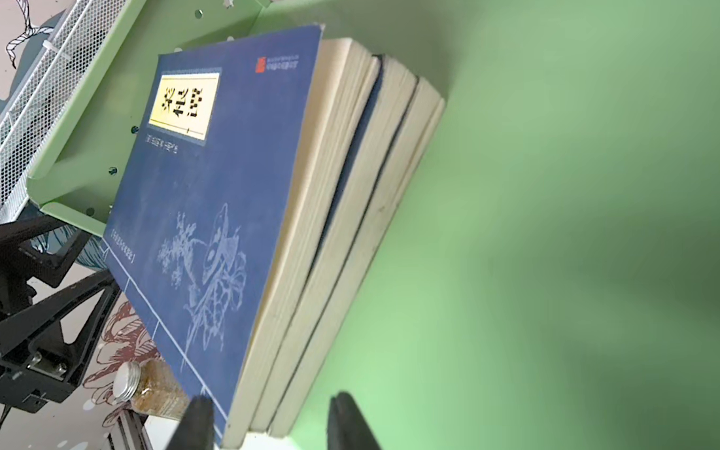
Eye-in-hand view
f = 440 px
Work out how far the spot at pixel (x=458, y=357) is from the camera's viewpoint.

around 138 mm

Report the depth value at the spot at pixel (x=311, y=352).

around 158 mm

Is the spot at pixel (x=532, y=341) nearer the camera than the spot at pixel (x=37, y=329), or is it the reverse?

the spot at pixel (x=532, y=341)

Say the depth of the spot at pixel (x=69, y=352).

around 267 mm

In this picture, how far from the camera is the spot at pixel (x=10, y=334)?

around 229 mm

